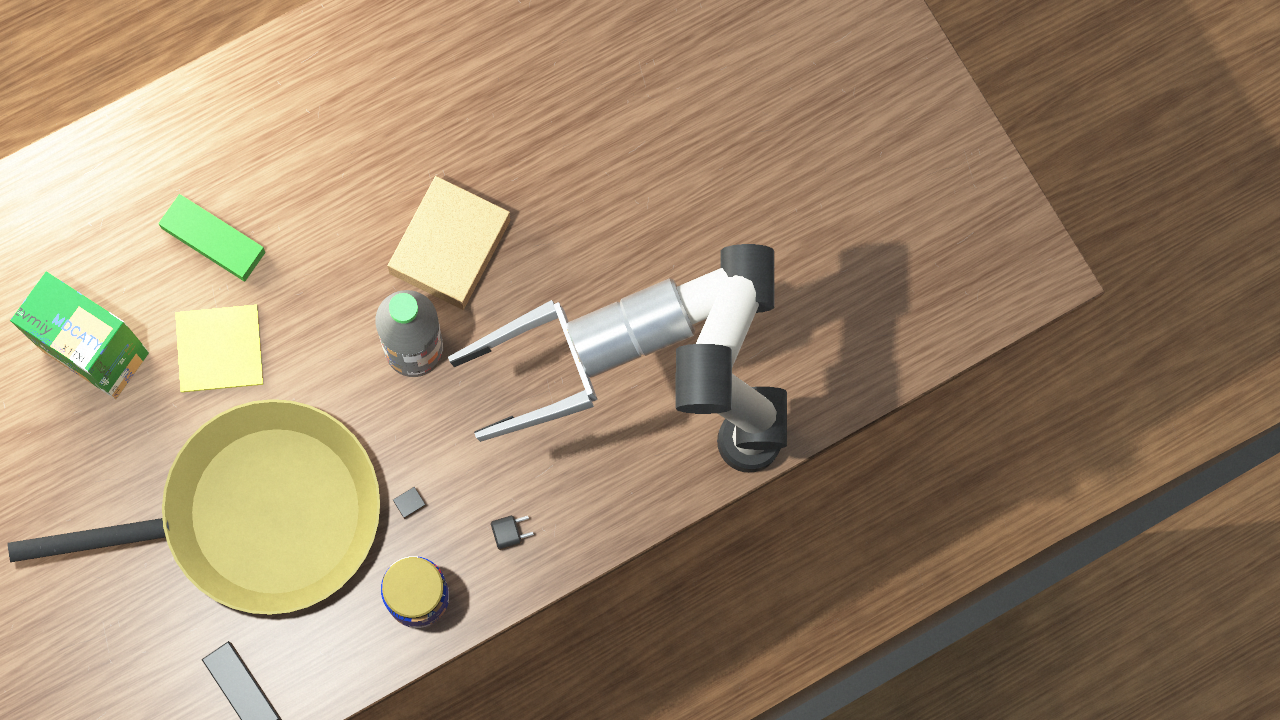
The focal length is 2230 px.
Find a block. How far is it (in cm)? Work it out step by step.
Position in the image: (212, 237)
Opposite edges: (168, 209), (255, 265)
Apparent size = √((255 - 168)² + (265 - 209)²) = 103 px
Physical size ≈ 12.0 cm
Distance = focal length · physical size / apparent size = 2230 · 12.0 / 103 = 259.8 cm
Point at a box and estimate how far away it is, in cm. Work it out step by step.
Position in the image: (80, 335)
Opposite edges: (61, 363), (99, 306)
Apparent size = √((99 - 61)² + (363 - 306)²) = 69 px
Physical size ≈ 7.2 cm
Distance = focal length · physical size / apparent size = 2230 · 7.2 / 69 = 232.7 cm
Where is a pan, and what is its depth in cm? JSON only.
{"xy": [256, 509], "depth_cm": 250.4}
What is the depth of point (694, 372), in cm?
216.4
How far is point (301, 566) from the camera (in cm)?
249.3
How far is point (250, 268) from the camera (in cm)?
254.8
